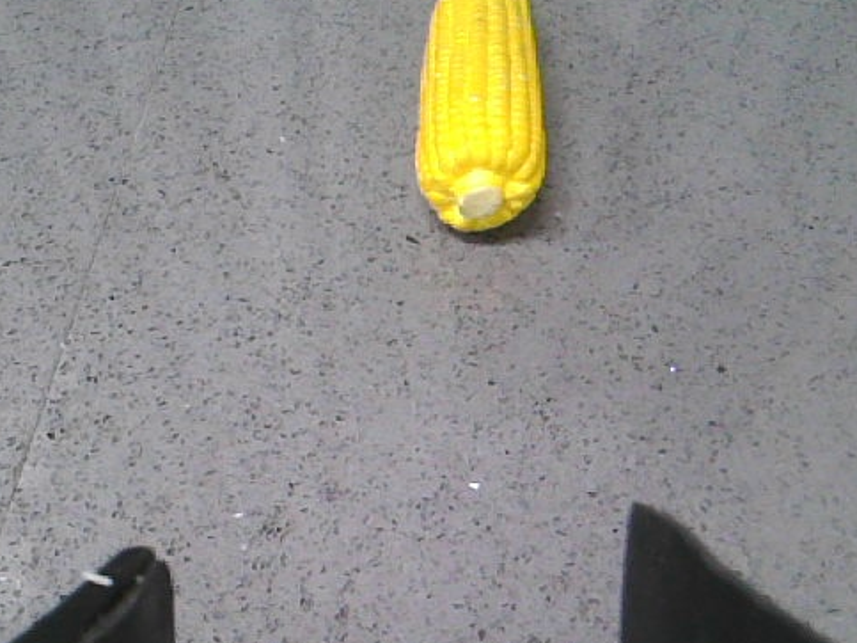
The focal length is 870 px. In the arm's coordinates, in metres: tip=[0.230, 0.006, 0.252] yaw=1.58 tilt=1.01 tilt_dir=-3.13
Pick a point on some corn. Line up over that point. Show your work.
Corn: pixel (481, 141)
Spot straight below the gripper: below the image
Gap right in the image ≈ 0.029 m
Gap up in the image ≈ 0.211 m
Image right, in the arm's axes = (cos(yaw), sin(yaw)) = (cos(1.58), sin(1.58)) = (-0.009, 1.000)
Image up, in the arm's axes = (-sin(yaw), cos(yaw)) = (-1.000, -0.009)
Move = gap right * image right + gap up * image up = 0.029 * (-0.009, 1.000) + 0.211 * (-1.000, -0.009) = (-0.211, 0.027) m
New position = tip + move = (0.230, 0.006) + (-0.211, 0.027) = (0.019, 0.033) m
Length of the move = sqrt((-0.211)^2 + 0.027^2) = 0.213 m
Lined up to begin with (within 0.02 m)? 0.213 >= 0.02, so no
